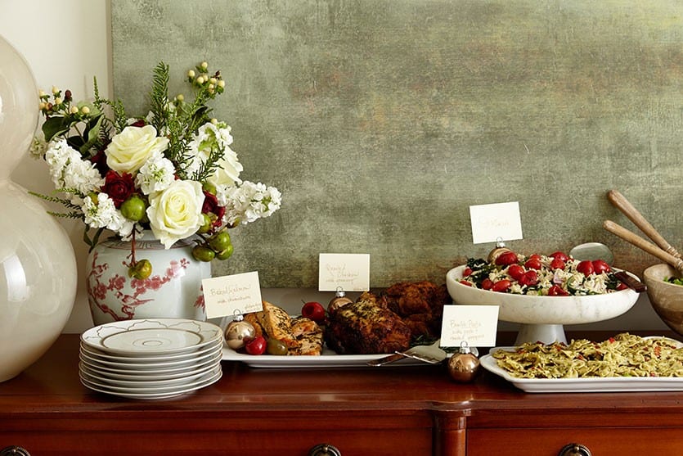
(1) 0.99 metres: is the silver serving fork at 415,354 farther than that from the camera?
Solution: Yes.
(2) Could you estimate how far the ceramic vase with pink floral pattern at 150,291 is from the camera? Report lengths in m. Just the number.
Solution: 1.94
(3) Checking: how far is the flower arrangement at 150,168 from my camera right now? Report lengths in m. Just the number.
Solution: 1.86
(4) What's the z-distance of the pine sprig at 159,97 from the camera? Report lengths in m. Just the number.
Solution: 2.01
